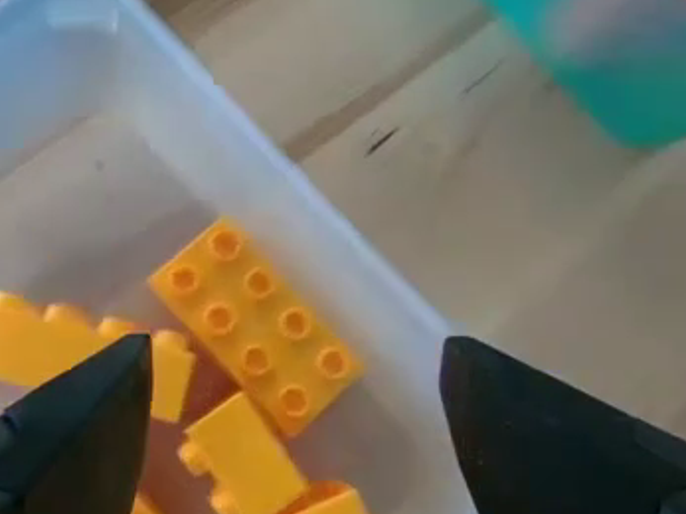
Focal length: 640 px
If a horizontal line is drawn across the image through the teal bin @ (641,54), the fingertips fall below it.
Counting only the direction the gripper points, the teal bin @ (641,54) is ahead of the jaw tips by 12.0 centimeters.
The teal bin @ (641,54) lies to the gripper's right.
